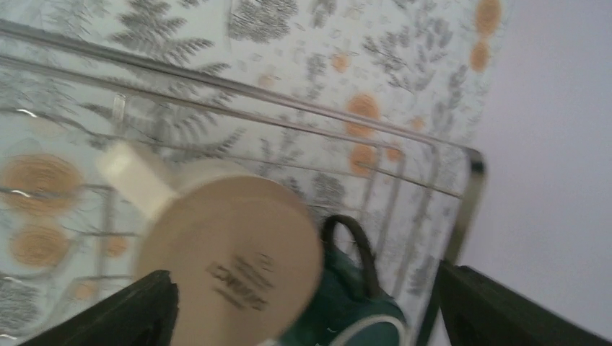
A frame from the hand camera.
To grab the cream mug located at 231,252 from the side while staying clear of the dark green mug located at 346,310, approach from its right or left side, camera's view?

left

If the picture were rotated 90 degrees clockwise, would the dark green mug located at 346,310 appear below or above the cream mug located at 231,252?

below

